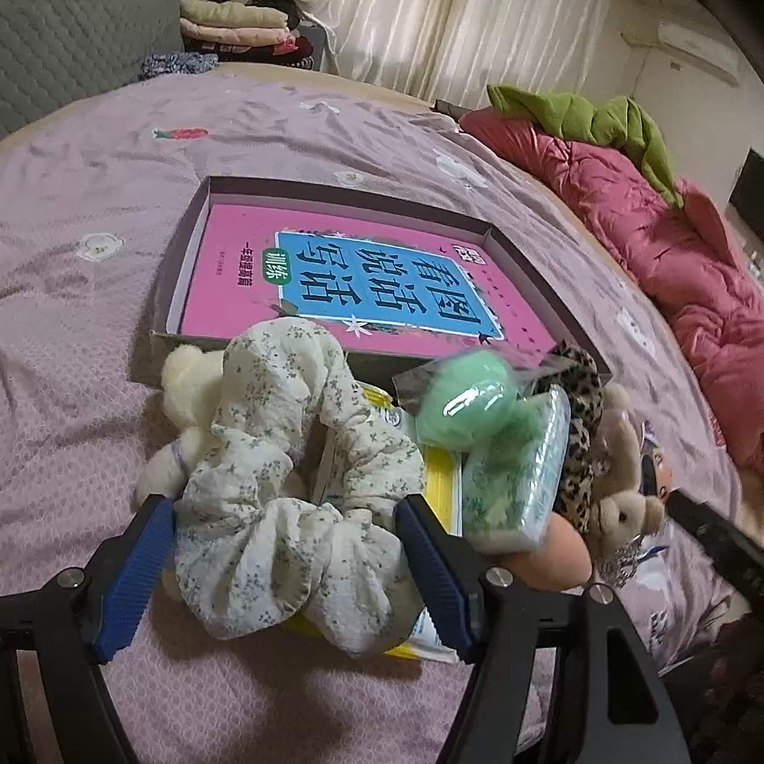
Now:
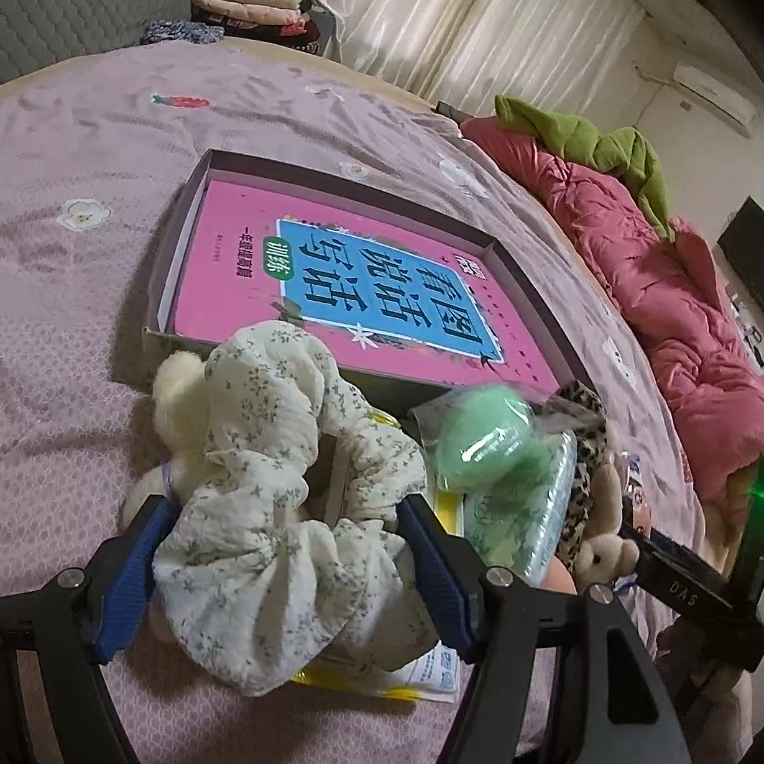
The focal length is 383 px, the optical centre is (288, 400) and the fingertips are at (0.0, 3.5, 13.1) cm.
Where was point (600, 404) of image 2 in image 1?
[592, 361]
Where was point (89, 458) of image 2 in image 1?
[110, 445]
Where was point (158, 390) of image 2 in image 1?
[166, 379]
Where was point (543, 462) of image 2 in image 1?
[532, 420]
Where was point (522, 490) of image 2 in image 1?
[513, 448]
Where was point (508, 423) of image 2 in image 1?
[488, 381]
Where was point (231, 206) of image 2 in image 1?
[233, 225]
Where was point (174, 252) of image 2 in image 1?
[180, 270]
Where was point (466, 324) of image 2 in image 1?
[464, 307]
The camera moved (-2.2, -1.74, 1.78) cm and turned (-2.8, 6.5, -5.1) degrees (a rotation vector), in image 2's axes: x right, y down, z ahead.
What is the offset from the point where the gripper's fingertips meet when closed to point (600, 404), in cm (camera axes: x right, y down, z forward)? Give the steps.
Match in image 1: (592, 361)
Lens distortion: too large to triangulate
Depth by eye ≈ 15.1 cm
Right of the camera ≈ 16.4 cm
Down from the camera ≈ 0.2 cm
Offset = (right, down, depth) − fingertips = (16.4, 0.2, 15.1) − (0.0, 3.5, 13.1) = (16.4, -3.3, 2.0) cm
If I closed now, would that point be between the fingertips? no
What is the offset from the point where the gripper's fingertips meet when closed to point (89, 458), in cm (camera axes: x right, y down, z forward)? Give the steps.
Match in image 1: (110, 445)
Lens distortion: significant, but it mostly cancels in the depth
With the camera's turn undone = (110, 445) rotated by (2.8, -6.5, 5.1) degrees = (52, 409)
Disparity in y = 409 − 458 = -49 px
Pixels from centre = 409 − 400 = 9 px
Depth = (focal length × move down − pixels from centre × move ahead) / disparity = (383 × (-1.74) − 9 × 1.78) / (-49) = (-666.42 − 16.02) / (-49) = -682.44 / (-49) = 13.9 cm
Right of the camera ≈ -8.1 cm
Down from the camera ≈ 2.4 cm
Offset = (right, down, depth) − fingertips = (-8.1, 2.4, 13.9) − (0.0, 3.5, 13.1) = (-8.1, -1.1, 0.8) cm
If I closed now, would that point be between the fingertips? no
